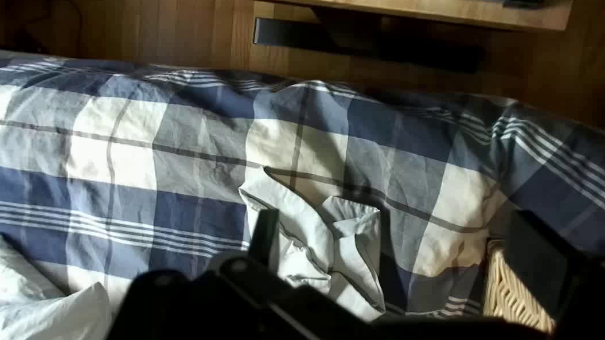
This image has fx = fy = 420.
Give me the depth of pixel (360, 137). about 62 cm
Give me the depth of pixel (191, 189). about 69 cm
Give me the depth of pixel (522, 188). about 54 cm
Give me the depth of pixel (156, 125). about 69 cm
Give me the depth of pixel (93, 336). about 64 cm
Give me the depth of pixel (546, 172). about 52 cm
